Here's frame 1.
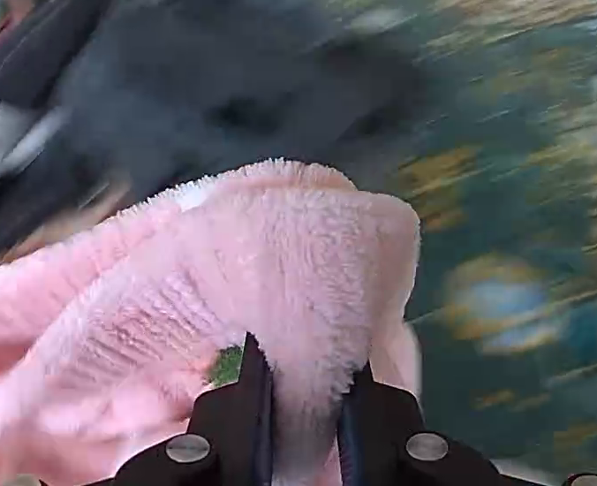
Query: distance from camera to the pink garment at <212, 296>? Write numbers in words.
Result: Twelve centimetres
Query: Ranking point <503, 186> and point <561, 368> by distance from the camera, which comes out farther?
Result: Point <503, 186>
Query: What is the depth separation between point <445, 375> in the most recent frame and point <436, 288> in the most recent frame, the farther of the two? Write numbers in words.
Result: Five centimetres
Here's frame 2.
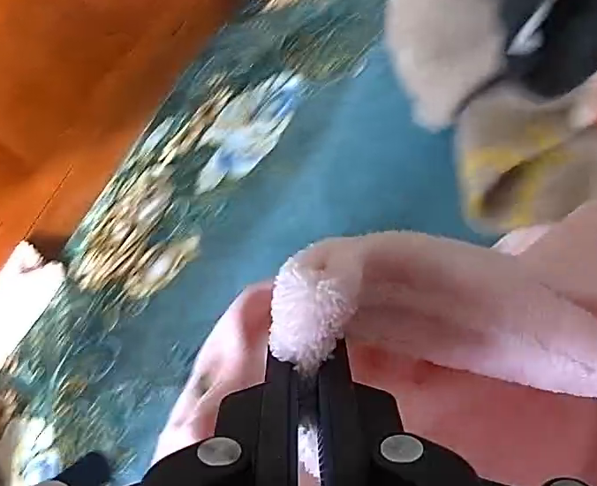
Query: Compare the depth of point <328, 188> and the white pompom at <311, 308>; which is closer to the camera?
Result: The white pompom at <311, 308>
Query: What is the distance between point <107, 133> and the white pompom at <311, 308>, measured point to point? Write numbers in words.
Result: Ninety-five centimetres
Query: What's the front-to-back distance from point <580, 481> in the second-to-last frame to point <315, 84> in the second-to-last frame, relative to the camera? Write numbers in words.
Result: Twenty-eight centimetres
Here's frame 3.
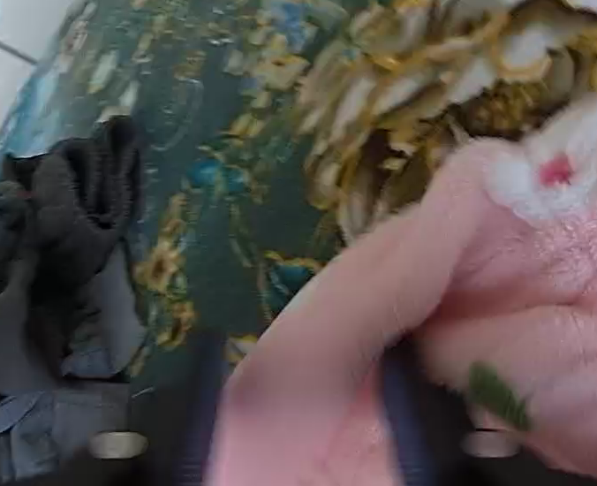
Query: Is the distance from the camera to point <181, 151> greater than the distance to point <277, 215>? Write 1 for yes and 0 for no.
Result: 1
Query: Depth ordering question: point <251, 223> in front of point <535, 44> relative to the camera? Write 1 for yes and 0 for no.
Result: 0
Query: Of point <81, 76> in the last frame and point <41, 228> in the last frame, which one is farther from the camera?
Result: Point <81, 76> in the last frame
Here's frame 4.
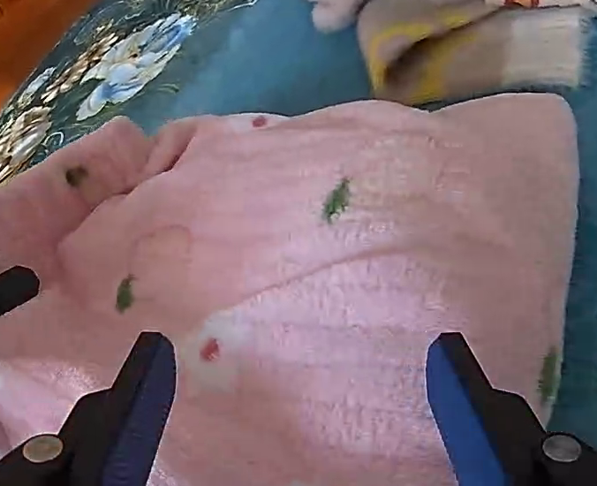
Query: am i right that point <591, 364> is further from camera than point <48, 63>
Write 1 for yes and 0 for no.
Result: 0
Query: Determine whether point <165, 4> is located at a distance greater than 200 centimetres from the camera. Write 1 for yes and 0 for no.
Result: 0
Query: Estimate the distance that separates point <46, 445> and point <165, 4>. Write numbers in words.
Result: Seventy-eight centimetres
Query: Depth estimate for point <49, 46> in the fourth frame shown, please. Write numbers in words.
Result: Ninety-one centimetres
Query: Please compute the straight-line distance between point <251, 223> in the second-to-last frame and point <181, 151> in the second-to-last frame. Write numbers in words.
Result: Thirteen centimetres
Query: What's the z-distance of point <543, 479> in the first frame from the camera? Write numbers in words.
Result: Twenty-one centimetres
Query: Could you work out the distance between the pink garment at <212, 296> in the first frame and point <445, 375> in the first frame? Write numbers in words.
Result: Eighteen centimetres
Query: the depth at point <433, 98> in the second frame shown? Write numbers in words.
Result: Forty-one centimetres
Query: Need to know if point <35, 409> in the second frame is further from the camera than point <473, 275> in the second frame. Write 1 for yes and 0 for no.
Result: 1
